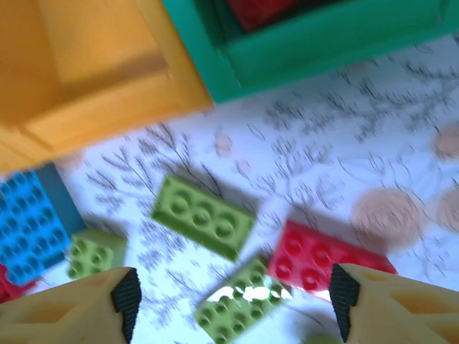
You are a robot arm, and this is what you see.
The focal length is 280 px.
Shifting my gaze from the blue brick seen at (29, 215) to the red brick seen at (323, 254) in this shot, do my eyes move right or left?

Right

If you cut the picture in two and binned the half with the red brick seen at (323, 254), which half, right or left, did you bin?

Right

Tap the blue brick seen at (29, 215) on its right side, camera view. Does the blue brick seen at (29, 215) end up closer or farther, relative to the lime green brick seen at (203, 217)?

Farther

